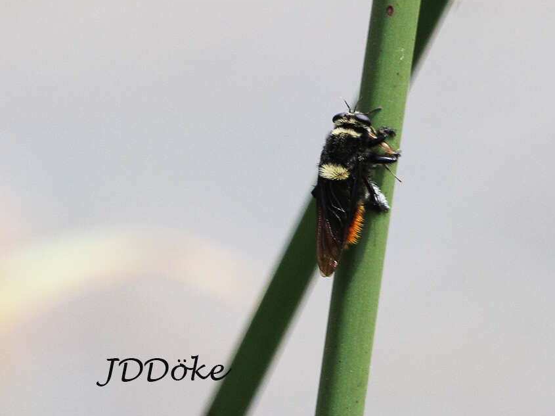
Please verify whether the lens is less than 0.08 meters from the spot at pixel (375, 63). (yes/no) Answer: No.
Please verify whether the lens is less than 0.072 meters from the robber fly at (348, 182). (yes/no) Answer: No.
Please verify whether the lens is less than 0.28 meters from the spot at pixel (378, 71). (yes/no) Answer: Yes.
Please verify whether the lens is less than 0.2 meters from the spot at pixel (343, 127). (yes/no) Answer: Yes.
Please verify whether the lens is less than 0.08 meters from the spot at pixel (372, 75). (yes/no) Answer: No.
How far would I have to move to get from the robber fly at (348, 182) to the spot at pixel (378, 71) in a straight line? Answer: 37 millimeters.
